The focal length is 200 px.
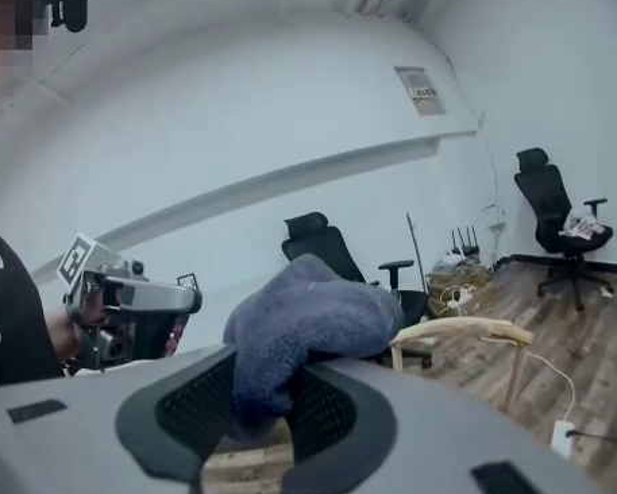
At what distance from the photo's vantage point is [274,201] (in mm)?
1527

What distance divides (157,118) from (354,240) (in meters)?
1.878

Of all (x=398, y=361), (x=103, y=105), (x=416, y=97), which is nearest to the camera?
(x=398, y=361)

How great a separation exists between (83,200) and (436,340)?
2999 mm

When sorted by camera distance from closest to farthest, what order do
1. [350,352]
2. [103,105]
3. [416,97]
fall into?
[350,352], [103,105], [416,97]

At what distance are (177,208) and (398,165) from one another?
6.251ft

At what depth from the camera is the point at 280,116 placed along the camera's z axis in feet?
4.541

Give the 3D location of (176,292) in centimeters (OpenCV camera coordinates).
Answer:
(-12.8, 4.5, 17.0)

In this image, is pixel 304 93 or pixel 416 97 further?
pixel 416 97

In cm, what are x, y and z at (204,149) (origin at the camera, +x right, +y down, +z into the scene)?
(-72.9, -72.8, 126.8)

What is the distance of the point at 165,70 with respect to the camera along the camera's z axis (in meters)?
1.128

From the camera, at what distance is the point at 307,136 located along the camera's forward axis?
143.9 centimetres

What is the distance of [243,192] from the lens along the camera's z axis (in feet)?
4.813

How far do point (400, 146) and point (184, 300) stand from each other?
208.3cm

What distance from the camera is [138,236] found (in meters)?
1.277

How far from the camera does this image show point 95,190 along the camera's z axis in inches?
41.63

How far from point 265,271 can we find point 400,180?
4.664 feet

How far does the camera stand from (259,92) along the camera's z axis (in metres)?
1.336

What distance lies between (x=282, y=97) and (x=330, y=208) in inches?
37.49

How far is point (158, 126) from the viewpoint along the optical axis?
1.165 m

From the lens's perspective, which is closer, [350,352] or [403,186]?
[350,352]

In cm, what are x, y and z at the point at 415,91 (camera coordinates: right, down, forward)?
(110.5, -149.0, 167.5)

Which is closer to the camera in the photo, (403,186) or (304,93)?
(304,93)
